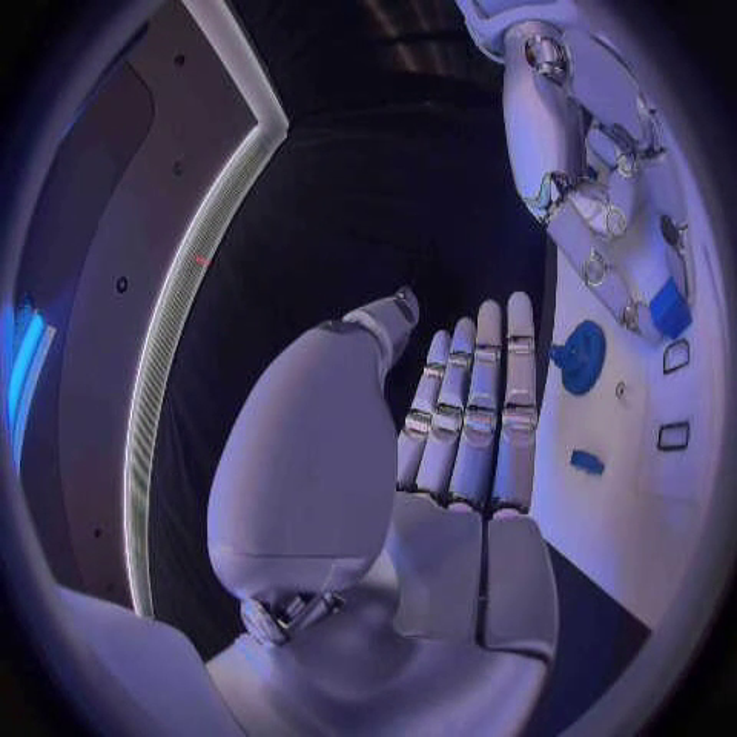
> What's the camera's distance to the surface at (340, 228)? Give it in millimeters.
approx. 743 mm
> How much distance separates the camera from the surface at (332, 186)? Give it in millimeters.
approx. 830 mm
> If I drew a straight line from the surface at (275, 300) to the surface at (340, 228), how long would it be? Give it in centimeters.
approx. 33.4 cm
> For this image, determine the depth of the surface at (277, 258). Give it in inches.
approx. 30.8 in
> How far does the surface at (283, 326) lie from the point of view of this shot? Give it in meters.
approx. 0.706 m
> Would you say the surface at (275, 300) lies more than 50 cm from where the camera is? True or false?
true
